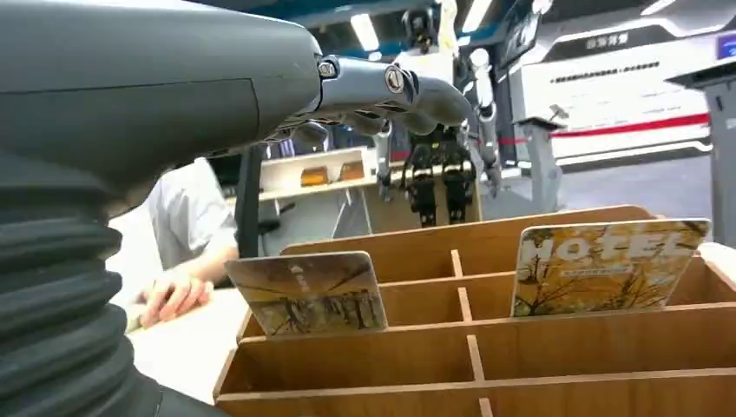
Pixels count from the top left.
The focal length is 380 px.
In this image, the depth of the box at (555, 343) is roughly 12 centimetres.
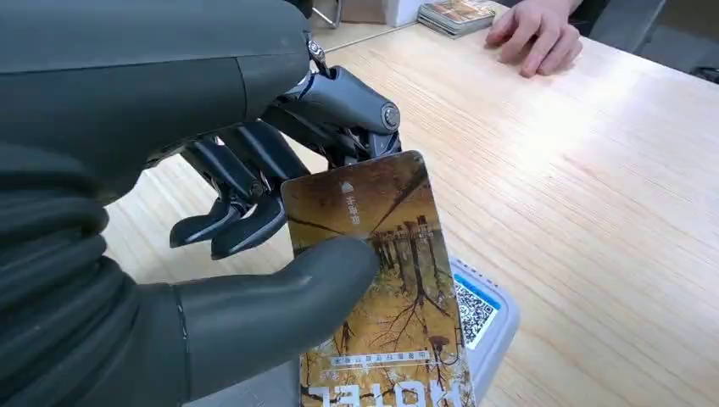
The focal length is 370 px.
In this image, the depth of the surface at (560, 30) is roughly 38 centimetres.
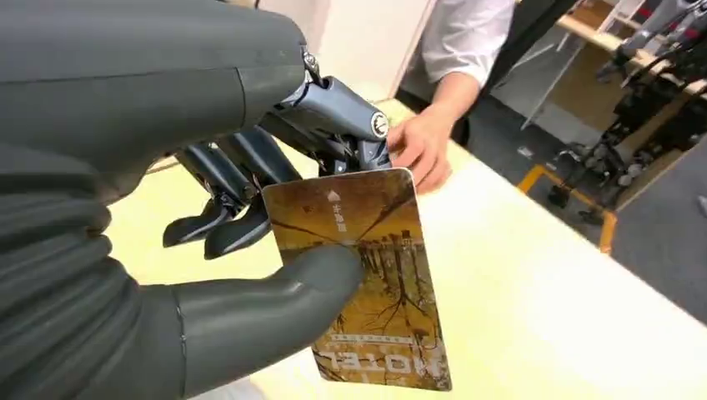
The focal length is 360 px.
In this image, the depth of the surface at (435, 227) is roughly 42 centimetres.
